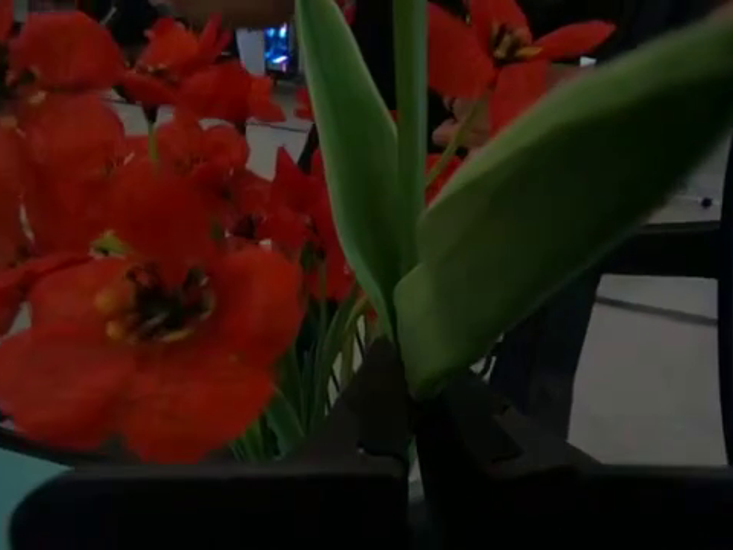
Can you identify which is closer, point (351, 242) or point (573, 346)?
point (351, 242)

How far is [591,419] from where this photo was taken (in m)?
1.65

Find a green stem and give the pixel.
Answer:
(411, 138)

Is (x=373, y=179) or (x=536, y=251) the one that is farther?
(x=373, y=179)

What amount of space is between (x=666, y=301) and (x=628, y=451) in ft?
3.67

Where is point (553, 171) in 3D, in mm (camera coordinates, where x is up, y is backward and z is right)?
(13, -63, 24)

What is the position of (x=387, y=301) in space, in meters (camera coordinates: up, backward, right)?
(-0.005, -0.099, 0.004)

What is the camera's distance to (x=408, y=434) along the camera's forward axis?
0.215 feet

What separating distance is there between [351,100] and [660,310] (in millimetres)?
2606

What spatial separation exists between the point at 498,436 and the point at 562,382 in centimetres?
17.0

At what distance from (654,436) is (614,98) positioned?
1.90 m

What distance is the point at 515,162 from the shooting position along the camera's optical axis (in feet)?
0.21

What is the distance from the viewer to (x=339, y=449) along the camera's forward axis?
0.200ft

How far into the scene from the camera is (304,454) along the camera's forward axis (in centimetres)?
6.0

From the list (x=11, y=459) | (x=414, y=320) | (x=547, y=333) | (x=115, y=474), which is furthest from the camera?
(x=11, y=459)

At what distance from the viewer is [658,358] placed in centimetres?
197.7

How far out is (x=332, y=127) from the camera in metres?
0.10

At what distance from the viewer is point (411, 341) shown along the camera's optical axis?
0.09 m
